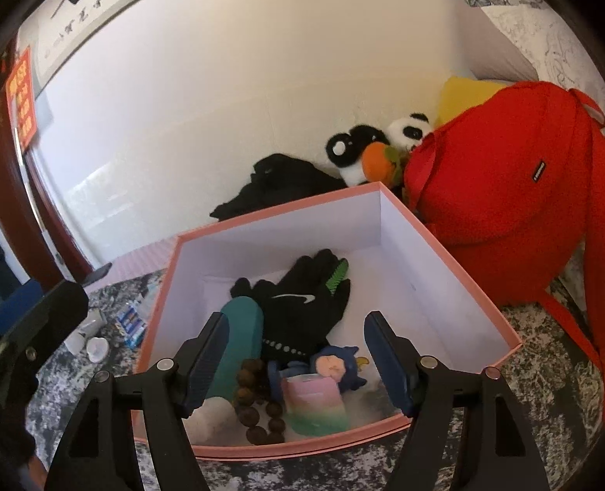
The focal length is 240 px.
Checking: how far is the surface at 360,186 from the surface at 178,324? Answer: Around 34.4 cm
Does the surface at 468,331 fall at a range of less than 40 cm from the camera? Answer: Yes
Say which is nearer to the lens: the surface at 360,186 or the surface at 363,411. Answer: The surface at 363,411
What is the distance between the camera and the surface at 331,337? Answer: Around 30.3 cm
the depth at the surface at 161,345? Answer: Around 22.7 cm
